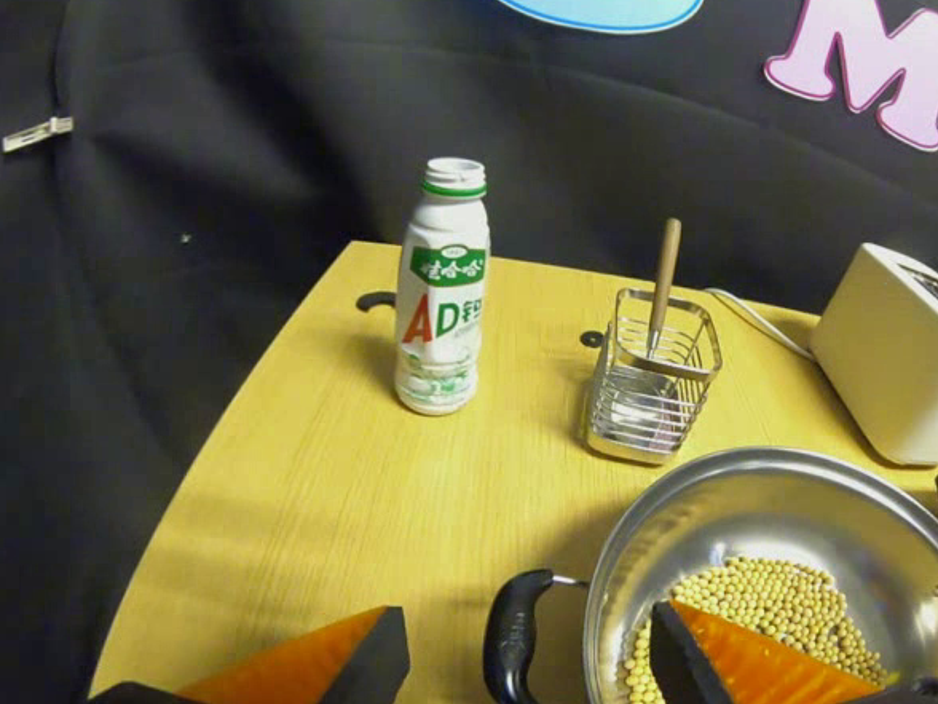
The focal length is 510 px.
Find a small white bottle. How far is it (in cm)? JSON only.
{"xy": [441, 278], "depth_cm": 30.0}
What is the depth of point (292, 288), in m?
0.618
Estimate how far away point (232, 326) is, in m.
0.634
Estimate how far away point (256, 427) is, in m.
0.320
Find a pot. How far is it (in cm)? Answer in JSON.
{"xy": [753, 502], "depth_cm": 28.3}
